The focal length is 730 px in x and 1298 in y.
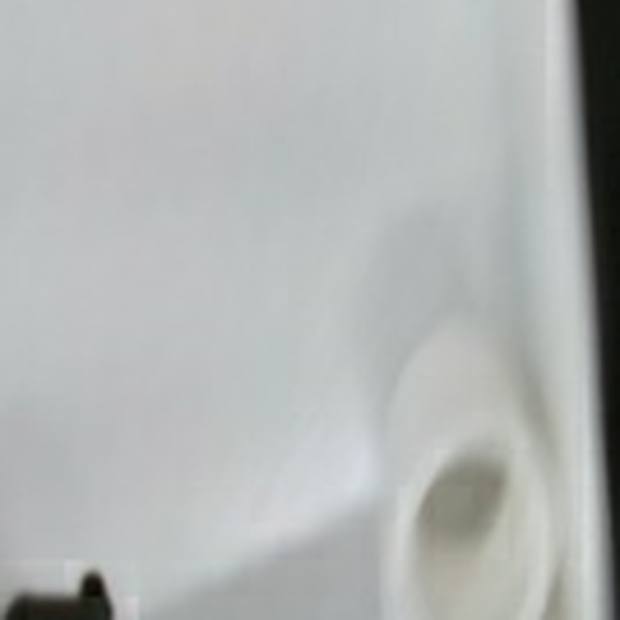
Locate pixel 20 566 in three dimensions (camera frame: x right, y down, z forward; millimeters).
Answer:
(-66, 33, 177)

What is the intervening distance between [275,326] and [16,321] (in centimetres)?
5.6

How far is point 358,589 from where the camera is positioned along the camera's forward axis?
18.0 centimetres

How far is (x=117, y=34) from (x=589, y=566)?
0.430ft

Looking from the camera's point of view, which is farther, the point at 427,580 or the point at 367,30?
the point at 427,580

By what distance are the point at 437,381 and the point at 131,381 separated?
0.228 ft

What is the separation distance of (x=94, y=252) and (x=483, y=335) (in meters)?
0.088

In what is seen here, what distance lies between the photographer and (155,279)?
0.543 ft

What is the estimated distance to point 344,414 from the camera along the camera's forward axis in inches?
6.75

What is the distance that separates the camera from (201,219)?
16.3cm

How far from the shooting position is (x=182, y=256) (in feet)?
0.540

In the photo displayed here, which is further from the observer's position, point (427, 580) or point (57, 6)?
point (427, 580)

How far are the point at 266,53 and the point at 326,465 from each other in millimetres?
56

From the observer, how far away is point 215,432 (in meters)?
0.172

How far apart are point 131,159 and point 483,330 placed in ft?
0.268

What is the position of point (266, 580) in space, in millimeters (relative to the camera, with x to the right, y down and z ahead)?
(-10, 37, 180)

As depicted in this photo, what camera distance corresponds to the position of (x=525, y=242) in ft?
0.537

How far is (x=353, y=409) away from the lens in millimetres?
171

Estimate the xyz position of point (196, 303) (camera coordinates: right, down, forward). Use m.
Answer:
(-0.025, -0.001, 0.166)

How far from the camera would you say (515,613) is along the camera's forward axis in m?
0.179
